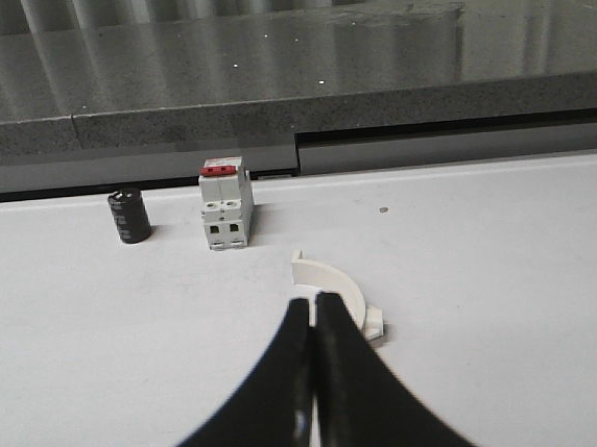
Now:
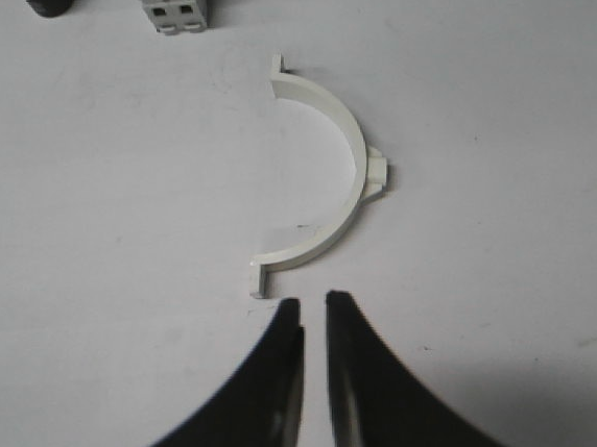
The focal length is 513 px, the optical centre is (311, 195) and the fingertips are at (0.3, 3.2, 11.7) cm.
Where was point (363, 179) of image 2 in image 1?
[362, 323]
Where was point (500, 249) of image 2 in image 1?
[489, 383]
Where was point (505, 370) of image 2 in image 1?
out of view
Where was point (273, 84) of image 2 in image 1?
[293, 268]
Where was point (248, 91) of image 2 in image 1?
[273, 280]
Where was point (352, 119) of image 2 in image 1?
[354, 285]
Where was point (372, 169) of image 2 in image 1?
[369, 316]
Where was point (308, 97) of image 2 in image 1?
[319, 276]
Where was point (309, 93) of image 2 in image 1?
[320, 270]
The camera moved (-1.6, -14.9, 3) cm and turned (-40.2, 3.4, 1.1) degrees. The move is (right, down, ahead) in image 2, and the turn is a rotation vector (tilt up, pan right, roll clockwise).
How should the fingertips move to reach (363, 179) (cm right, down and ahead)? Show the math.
In image 1: (362, 323)
Lens distortion: small
Corrected for the turn = (362, 323) rotated by (40.2, -3.4, -1.1) degrees = (332, -58)
Parallax in y = -58 - 179 = -237 px
Pixels from centre = -58 - 195 = -253 px
Depth = (focal length * move down - pixels from centre * move ahead) / parallax = (513 * (-14.9) - (-253) * 3) / (-237) = (-7643.7 - (-759)) / (-237) = -6884.7 / (-237) = 29.0 cm
Right of the camera = (x - centre x) * depth / focal length = (363 - 311) * 29.0 / 513 = 2.9 cm
Down from the camera = (y - centre y) * depth / focal length = (179 - 195) * 29.0 / 513 = -0.9 cm
Offset = (right, down, depth) - fingertips = (2.9, -0.9, 29.0) - (0.3, 3.2, 11.7) = (2.6, -4.1, 17.3) cm
Would the fingertips close on that exact spot? no
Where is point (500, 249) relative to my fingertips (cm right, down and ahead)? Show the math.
In image 1: (489, 383)
Lens distortion: small
Corrected for the turn = (489, 383) rotated by (40.2, -3.4, -1.1) degrees = (455, 4)
Parallax in y = 4 - 249 = -245 px
Pixels from centre = 4 - 195 = -191 px
Depth = (focal length * move down - pixels from centre * move ahead) / parallax = (513 * (-14.9) - (-191) * 3) / (-245) = (-7643.7 - (-573)) / (-245) = -7070.7 / (-245) = 28.9 cm
Right of the camera = (x - centre x) * depth / focal length = (500 - 311) * 28.9 / 513 = 10.6 cm
Down from the camera = (y - centre y) * depth / focal length = (249 - 195) * 28.9 / 513 = 3.0 cm
Offset = (right, down, depth) - fingertips = (10.6, 3.0, 28.9) - (0.3, 3.2, 11.7) = (10.3, -0.2, 17.2) cm
Would the fingertips close on that exact spot? no
